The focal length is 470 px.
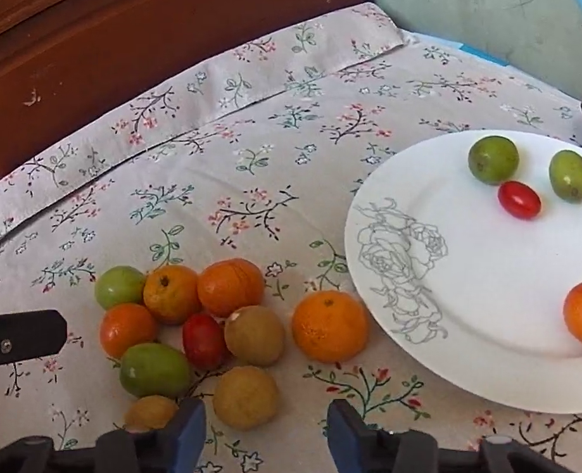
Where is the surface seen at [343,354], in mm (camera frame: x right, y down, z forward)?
(23, 52, 202)

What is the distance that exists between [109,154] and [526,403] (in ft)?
1.147

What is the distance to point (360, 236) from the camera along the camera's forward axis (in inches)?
9.81

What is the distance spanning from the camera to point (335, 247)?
10.32 inches

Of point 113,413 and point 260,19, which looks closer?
point 113,413

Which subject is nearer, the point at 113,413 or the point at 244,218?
the point at 113,413

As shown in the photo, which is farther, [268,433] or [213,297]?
[213,297]

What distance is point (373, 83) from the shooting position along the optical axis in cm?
41.0

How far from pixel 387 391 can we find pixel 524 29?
370mm

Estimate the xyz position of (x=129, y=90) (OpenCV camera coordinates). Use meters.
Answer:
(-0.143, -0.136, 0.396)

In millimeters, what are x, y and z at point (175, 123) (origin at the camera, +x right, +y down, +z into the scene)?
(-98, -99, 390)

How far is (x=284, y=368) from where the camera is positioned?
214 mm

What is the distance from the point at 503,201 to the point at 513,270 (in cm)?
4.6

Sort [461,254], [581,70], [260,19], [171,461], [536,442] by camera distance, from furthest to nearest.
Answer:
[260,19] → [581,70] → [461,254] → [536,442] → [171,461]

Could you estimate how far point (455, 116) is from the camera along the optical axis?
1.162ft

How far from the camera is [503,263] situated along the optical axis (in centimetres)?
23.4

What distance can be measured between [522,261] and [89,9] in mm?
367

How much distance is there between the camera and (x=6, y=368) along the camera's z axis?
243mm

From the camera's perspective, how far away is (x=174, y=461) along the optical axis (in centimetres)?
8.5

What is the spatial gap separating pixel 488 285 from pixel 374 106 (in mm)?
199

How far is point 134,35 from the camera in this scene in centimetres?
37.4

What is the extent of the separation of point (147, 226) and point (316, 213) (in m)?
0.113

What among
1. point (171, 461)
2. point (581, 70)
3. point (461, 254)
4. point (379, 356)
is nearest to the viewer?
point (171, 461)
